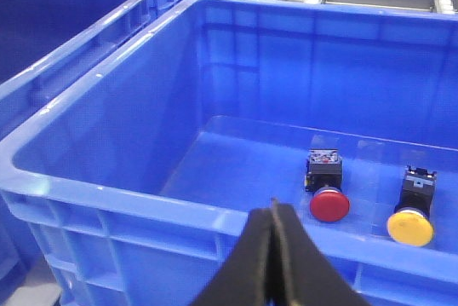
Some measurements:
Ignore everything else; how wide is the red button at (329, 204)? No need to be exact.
0.04 m
